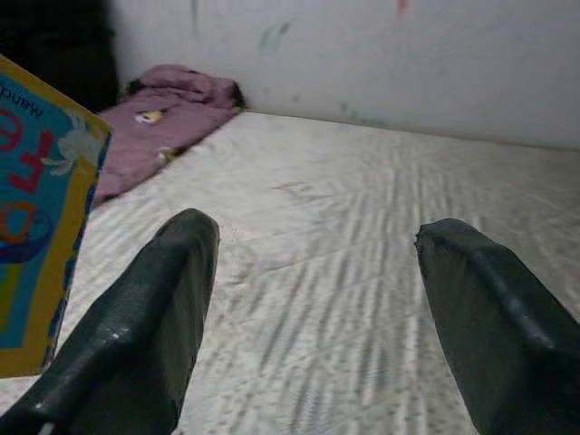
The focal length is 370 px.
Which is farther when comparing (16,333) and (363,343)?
(363,343)

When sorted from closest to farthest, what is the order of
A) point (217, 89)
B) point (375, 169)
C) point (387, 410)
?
1. point (387, 410)
2. point (375, 169)
3. point (217, 89)

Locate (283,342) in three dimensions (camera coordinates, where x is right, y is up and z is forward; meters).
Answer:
(-0.009, -0.192, 0.557)

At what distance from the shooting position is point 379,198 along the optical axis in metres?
0.912

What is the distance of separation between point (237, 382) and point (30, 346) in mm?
316

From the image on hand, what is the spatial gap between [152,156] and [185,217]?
102.2 cm

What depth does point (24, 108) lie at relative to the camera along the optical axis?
239 millimetres

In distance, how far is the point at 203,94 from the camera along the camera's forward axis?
4.536 feet

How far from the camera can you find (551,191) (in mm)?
955

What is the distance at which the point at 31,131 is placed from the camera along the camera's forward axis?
0.794 feet

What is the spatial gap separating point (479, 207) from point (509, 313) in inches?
36.38

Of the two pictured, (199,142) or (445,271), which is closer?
(445,271)

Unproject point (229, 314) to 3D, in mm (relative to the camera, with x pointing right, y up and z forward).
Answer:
(-97, -161, 600)

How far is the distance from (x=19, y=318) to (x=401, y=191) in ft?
2.790

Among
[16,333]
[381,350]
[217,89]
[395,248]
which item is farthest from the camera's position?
[217,89]

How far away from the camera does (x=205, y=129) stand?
122.8 centimetres

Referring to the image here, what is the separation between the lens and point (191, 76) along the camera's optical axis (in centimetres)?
140.3

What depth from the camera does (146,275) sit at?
6.6 centimetres

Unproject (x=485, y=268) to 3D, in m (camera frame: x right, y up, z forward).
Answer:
(0.038, -0.010, 0.071)

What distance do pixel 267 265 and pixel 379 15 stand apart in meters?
0.927

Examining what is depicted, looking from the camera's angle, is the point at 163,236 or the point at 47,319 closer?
the point at 163,236

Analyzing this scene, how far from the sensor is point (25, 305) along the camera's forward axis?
0.769ft

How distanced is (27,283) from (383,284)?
55.0cm
